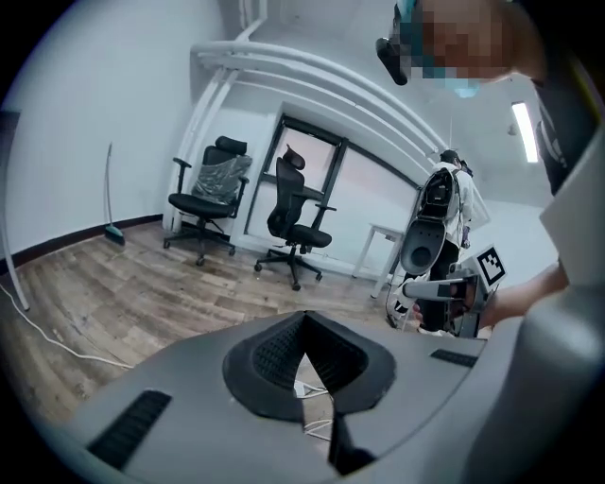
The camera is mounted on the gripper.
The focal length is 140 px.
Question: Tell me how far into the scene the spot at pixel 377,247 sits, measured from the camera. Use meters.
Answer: Around 2.353 m

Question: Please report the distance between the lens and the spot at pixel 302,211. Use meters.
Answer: Around 2.020 m

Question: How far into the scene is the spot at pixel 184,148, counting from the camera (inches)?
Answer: Around 43.0 in

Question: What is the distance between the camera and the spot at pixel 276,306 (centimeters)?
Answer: Around 89.6 cm

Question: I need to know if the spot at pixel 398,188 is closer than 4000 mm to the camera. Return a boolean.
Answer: True

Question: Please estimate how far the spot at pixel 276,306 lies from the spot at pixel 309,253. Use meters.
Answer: Around 1.216 m

